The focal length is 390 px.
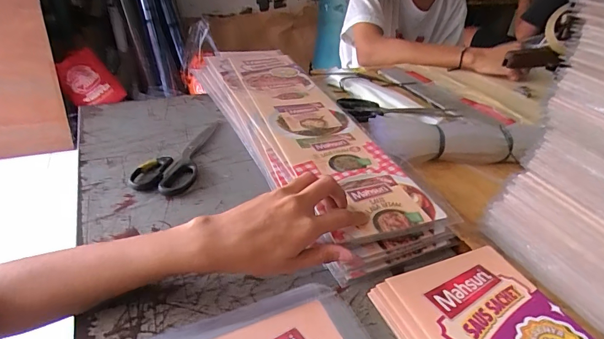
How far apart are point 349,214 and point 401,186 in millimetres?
107

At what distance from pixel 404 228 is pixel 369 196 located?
0.06 metres

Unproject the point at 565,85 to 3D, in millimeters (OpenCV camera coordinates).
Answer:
(213, -68, 312)

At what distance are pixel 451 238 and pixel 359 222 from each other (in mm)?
109

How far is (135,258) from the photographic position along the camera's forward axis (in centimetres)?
30.9

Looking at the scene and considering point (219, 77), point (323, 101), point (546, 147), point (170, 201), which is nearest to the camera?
point (546, 147)

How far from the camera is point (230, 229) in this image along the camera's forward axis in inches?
12.37

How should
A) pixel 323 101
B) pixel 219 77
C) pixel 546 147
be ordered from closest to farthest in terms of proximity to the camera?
pixel 546 147 < pixel 323 101 < pixel 219 77

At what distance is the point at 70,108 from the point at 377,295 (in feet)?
8.04

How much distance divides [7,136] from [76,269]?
180.5 centimetres

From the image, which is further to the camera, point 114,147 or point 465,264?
point 114,147

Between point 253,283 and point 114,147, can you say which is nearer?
point 253,283

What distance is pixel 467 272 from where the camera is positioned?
35.6cm

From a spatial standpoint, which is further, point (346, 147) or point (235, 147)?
point (235, 147)

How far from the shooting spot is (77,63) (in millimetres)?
2049

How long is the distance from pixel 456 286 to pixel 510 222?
9.2 cm

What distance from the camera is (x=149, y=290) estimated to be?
33.7 centimetres

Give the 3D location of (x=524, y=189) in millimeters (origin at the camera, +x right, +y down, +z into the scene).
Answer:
(209, 18, 363)

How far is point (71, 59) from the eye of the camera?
2.04m

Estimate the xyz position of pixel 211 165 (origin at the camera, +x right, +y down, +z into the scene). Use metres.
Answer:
(-0.119, -0.005, 0.507)

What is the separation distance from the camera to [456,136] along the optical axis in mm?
517

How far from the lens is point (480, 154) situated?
1.714 ft

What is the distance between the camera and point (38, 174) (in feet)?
5.88
